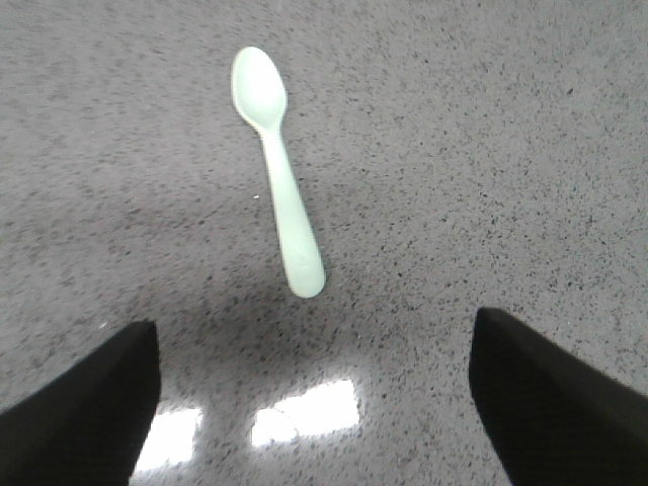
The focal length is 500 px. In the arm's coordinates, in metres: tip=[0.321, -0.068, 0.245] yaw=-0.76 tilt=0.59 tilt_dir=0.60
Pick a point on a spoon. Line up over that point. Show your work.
Spoon: at (257, 86)
Spot straight below the gripper: (263, 330)
Gap right in the image ≈ -0.008 m
Gap up in the image ≈ 0.148 m
Image right, in the arm's axes = (cos(yaw), sin(yaw)) = (cos(-0.76), sin(-0.76)) = (0.725, -0.689)
Image up, in the arm's axes = (-sin(yaw), cos(yaw)) = (0.689, 0.725)
Move = gap right × image right + gap up × image up = -0.008 × (0.725, -0.689) + 0.148 × (0.689, 0.725) = (0.096, 0.113) m
Target = tip + move = (0.321, -0.068) + (0.096, 0.113) = (0.417, 0.045) m
Distance to move = √(0.096² + 0.113²) = 0.148 m
Lined up to begin with (within 0.02 m)? 0.148 ≥ 0.02, so no
